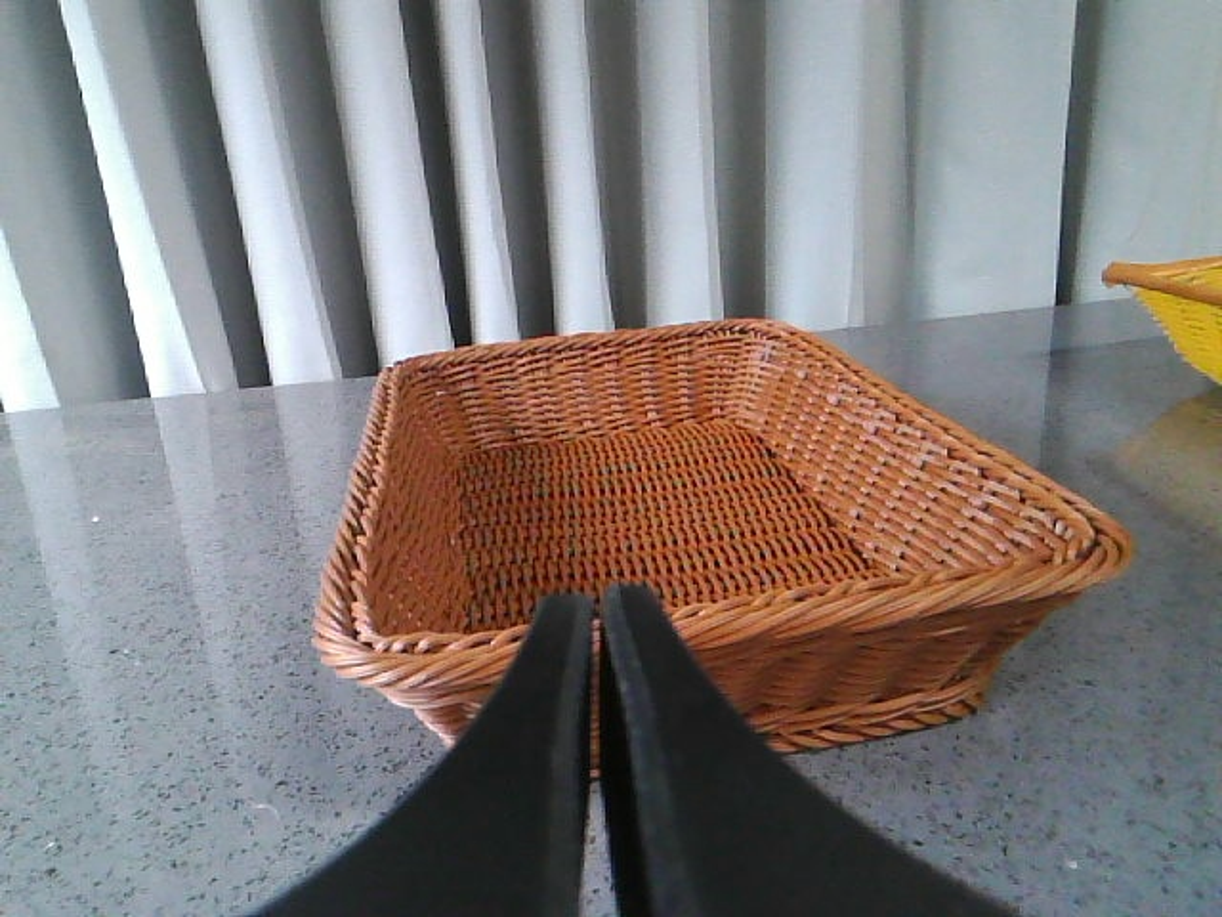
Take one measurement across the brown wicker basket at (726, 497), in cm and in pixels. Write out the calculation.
Actual span ≈ 25.1 cm
Edges: (339, 523), (1129, 546)
Span in the image = √((1129 - 339)² + (546 - 523)²) = 790 px
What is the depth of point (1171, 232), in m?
0.804
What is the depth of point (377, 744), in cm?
31.6
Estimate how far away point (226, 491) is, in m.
0.547
